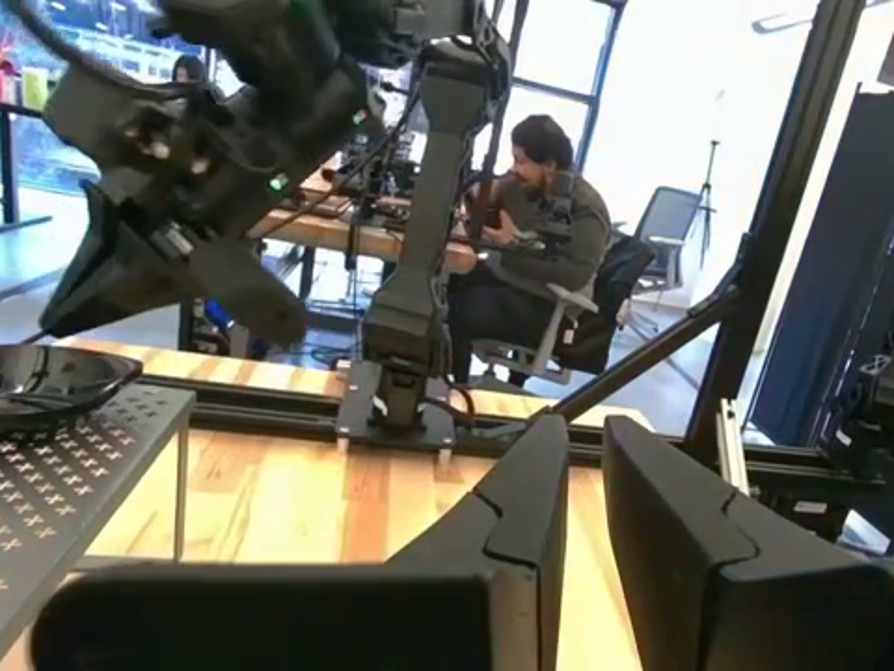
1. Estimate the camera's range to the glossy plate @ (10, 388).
It's roughly 0.308 m from the lens.
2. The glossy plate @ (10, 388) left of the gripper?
Yes.
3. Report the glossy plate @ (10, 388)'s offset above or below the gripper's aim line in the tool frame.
The gripper should go 0.073 m down.
